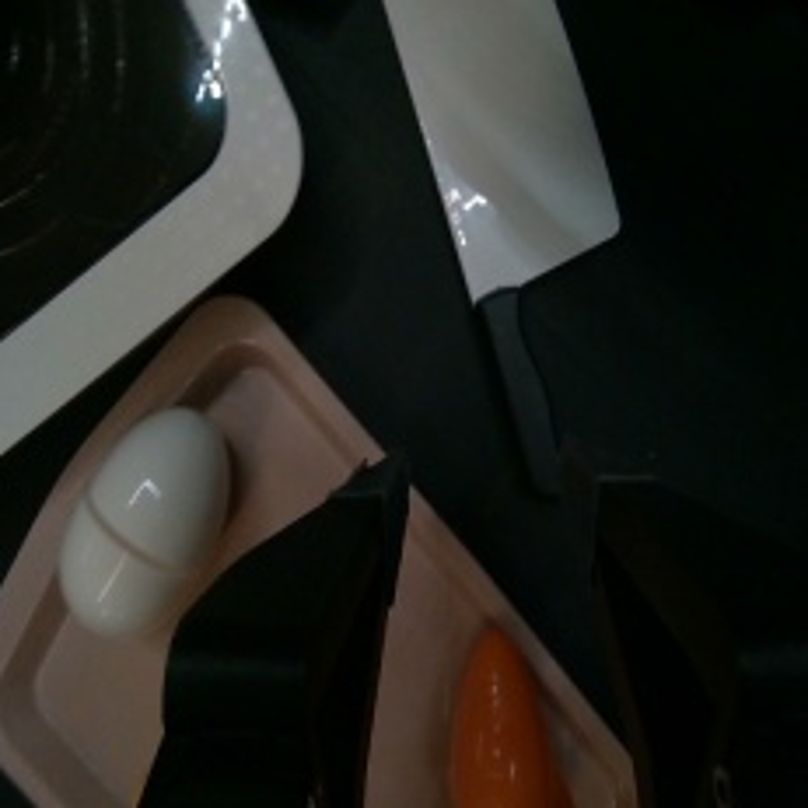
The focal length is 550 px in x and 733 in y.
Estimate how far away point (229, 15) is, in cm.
14.1
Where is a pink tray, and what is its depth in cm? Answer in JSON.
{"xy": [414, 659], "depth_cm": 16.4}
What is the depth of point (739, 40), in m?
0.170
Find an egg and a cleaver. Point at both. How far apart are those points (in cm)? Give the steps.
Egg: at (145, 519), depth: about 13.0 cm
Cleaver: at (484, 124), depth: about 16.6 cm
Gap across the image: about 11.9 cm
Depth gap = 16.6 - 13.0 = 3.6 cm
Distance = sqrt(gap across the image^2 + depth gap^2) = sqrt(11.9^2 + 3.6^2) = 12.4 cm
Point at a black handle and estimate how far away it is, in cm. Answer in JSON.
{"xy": [533, 393], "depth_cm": 16.5}
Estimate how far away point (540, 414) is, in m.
0.165
